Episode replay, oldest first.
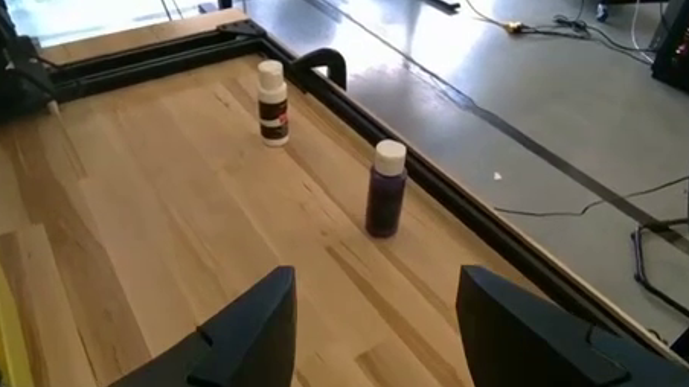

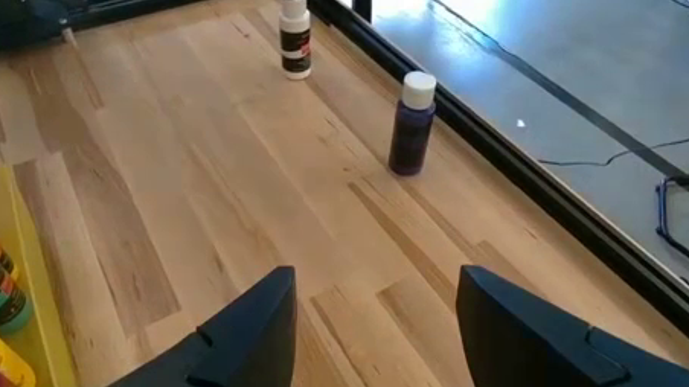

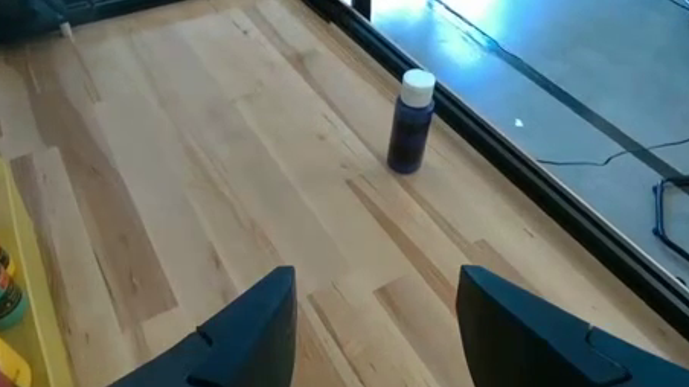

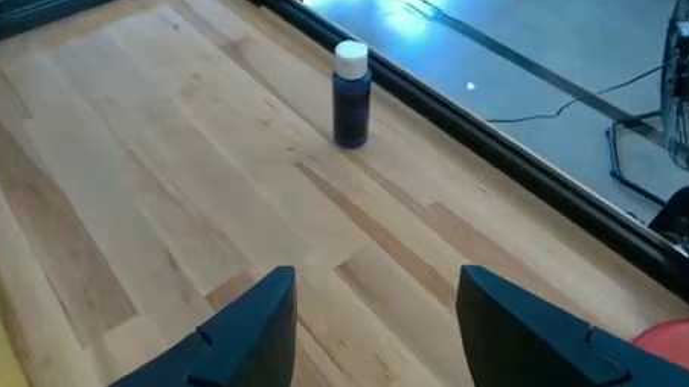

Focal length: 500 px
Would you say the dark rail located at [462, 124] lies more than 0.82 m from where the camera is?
No
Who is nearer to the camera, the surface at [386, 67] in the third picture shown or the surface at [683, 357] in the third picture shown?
Between the surface at [386, 67] in the third picture shown and the surface at [683, 357] in the third picture shown, the one that comes first in depth is the surface at [683, 357] in the third picture shown.
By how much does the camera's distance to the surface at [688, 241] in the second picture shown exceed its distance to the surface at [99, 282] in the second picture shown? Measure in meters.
The range offset of the surface at [688, 241] in the second picture shown beyond the surface at [99, 282] in the second picture shown is 1.14 m.
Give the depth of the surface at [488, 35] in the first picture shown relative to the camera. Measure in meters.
The camera sees the surface at [488, 35] in the first picture shown at a depth of 2.91 m.
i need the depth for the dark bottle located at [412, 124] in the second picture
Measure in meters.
Looking through the camera, the dark bottle located at [412, 124] in the second picture is about 0.43 m away.
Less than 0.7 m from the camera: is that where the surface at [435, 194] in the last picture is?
Yes
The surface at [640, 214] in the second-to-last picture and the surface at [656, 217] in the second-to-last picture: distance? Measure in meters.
The surface at [656, 217] in the second-to-last picture lies at a distance from the surface at [640, 214] in the second-to-last picture of about 0.05 m.
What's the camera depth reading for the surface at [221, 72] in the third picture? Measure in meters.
The surface at [221, 72] in the third picture is at a depth of 0.57 m.
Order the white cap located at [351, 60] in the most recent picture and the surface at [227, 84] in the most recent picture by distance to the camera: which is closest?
Looking at the white cap located at [351, 60] in the most recent picture and the surface at [227, 84] in the most recent picture, what sits nearer the lens is the white cap located at [351, 60] in the most recent picture.
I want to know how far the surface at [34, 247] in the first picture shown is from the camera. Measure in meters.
In camera coordinates, the surface at [34, 247] in the first picture shown has a depth of 0.46 m.
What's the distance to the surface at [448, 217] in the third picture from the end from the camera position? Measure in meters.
In camera coordinates, the surface at [448, 217] in the third picture from the end has a depth of 0.44 m.
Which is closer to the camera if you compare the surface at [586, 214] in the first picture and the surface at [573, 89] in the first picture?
For the surface at [586, 214] in the first picture versus the surface at [573, 89] in the first picture, closer to the camera is the surface at [586, 214] in the first picture.
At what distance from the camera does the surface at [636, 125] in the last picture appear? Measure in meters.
The z-distance from the camera to the surface at [636, 125] in the last picture is 1.76 m.
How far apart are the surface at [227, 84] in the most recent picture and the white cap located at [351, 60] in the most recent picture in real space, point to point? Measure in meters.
distance from the surface at [227, 84] in the most recent picture to the white cap located at [351, 60] in the most recent picture is roughly 0.19 m
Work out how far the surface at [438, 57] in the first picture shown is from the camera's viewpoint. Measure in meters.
The image puts the surface at [438, 57] in the first picture shown at a depth of 2.68 m.
